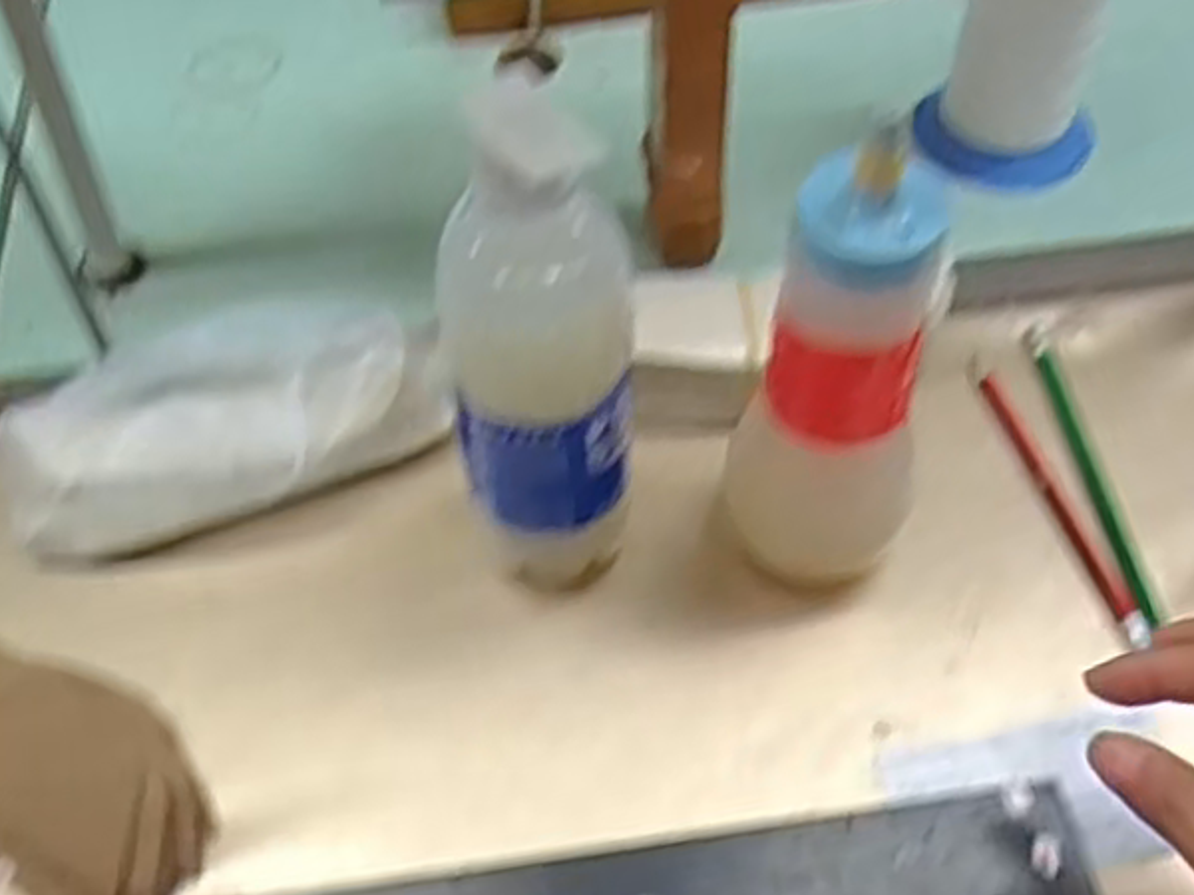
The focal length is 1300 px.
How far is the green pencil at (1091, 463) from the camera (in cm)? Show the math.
Edge pixels: (1032, 326), (1155, 630)
Physical size across the line of sight ≈ 13.5 cm
Size in pixels = √((1155 − 1032)² + (630 − 326)²) = 328 px
Depth = focal length × physical size / size in pixels = 1300 × 13.5 / 328 = 53.5 cm
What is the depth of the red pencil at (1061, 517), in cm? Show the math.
Edge pixels: (976, 358), (1144, 647)
Physical size across the line of sight ≈ 13.7 cm
Size in pixels = √((1144 − 976)² + (647 − 358)²) = 334 px
Depth = focal length × physical size / size in pixels = 1300 × 13.7 / 334 = 53.3 cm
